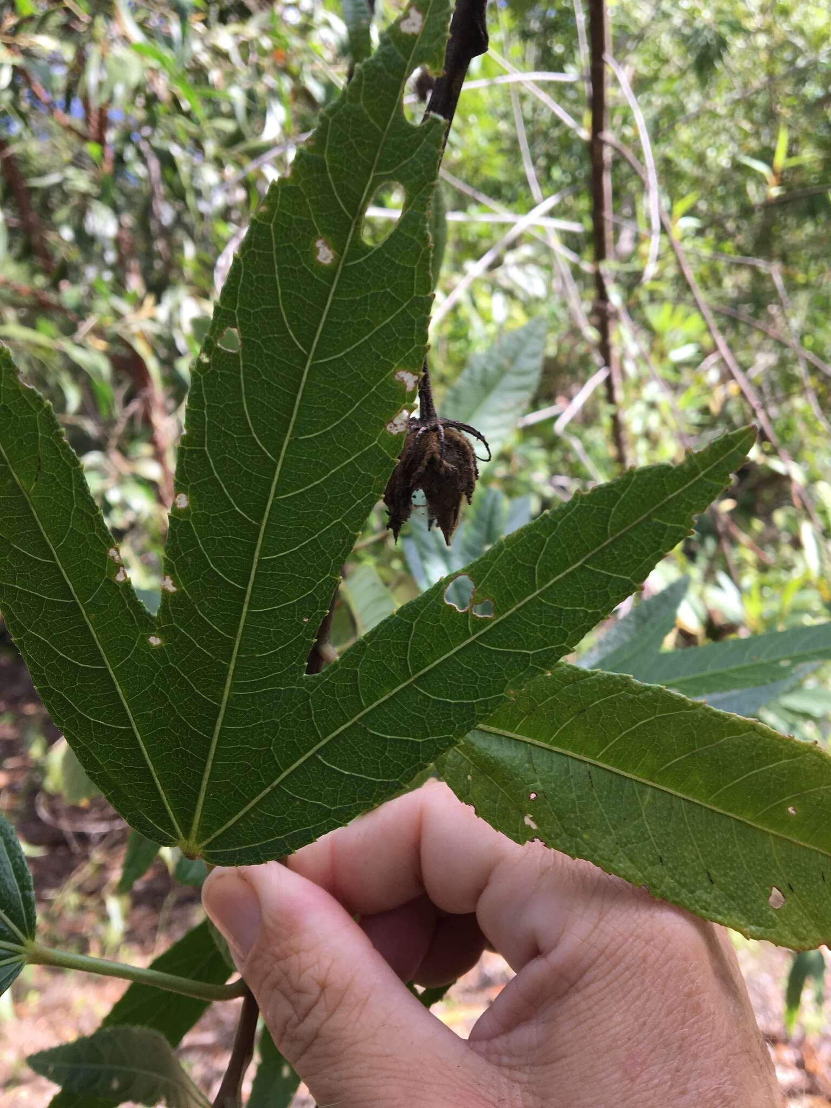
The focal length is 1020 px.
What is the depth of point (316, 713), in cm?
20.1
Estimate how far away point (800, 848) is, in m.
0.21
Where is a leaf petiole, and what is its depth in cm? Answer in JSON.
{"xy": [134, 973], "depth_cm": 23.0}
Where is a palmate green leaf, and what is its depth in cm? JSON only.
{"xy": [453, 660], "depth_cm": 18.7}
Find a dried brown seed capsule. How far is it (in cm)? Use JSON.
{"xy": [432, 468], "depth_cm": 22.9}
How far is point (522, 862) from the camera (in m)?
0.29
